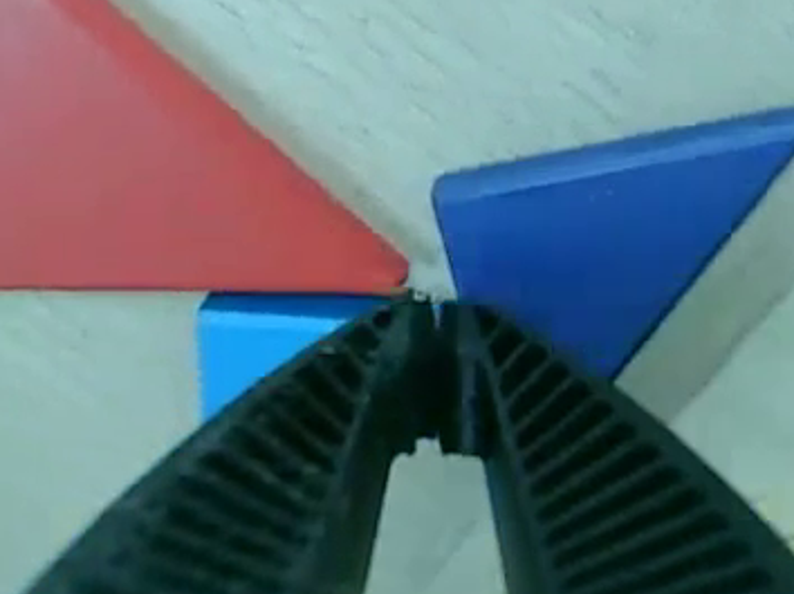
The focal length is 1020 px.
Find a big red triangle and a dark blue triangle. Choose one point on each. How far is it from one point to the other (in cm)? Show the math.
Big red triangle: pixel (68, 153), depth ≈ 13.4 cm
Dark blue triangle: pixel (617, 231), depth ≈ 13.6 cm
Offset in the image plane ≈ 7.3 cm
Depth offset = 13.6 - 13.4 = 0.2 cm
Distance = √(offset in the image plane² + depth offset²) = √(7.3² + 0.2²) = 7.3 cm
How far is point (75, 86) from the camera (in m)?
0.130
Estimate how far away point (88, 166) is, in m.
0.134
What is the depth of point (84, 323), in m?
0.149
